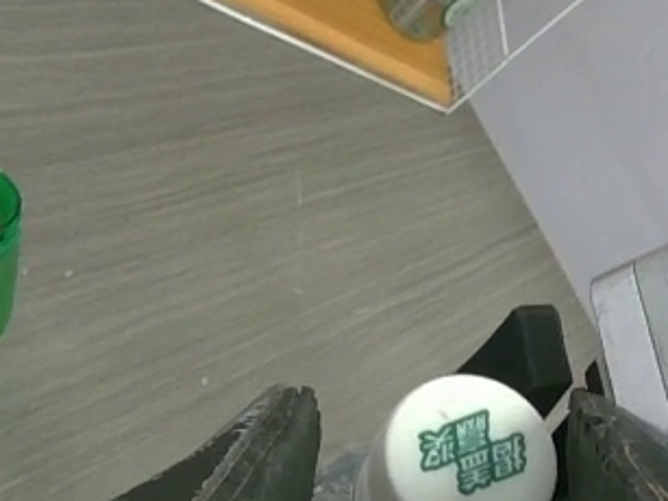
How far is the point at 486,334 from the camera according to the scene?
642 mm

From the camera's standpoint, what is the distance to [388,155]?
26.35 inches

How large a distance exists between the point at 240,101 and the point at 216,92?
0.058 ft

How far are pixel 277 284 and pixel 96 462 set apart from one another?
0.164 metres

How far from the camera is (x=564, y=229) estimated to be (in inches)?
29.69

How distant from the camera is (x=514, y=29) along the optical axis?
0.685 m

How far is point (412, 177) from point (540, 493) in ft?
1.813

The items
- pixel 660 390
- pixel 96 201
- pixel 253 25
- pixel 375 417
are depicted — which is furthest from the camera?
pixel 253 25

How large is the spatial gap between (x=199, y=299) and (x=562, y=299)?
0.344 meters

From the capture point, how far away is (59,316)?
0.459 m

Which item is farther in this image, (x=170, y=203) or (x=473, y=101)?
(x=473, y=101)

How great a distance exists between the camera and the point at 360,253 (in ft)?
1.979

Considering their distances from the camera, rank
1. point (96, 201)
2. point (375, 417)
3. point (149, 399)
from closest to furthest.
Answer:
point (149, 399), point (96, 201), point (375, 417)

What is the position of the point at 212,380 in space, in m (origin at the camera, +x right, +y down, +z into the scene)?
(-0.067, 0.073, 0.491)

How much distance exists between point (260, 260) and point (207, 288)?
45mm

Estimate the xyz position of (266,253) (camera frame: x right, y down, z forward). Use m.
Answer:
(-0.041, 0.003, 0.556)

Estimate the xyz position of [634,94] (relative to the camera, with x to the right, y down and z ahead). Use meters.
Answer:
(0.253, -0.132, 0.702)

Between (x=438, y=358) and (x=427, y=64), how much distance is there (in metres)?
0.267

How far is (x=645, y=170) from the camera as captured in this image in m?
0.712

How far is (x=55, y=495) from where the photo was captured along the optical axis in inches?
16.36

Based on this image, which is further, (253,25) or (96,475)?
(253,25)

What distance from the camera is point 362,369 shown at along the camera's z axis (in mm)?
557

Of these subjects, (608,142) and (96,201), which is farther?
(608,142)
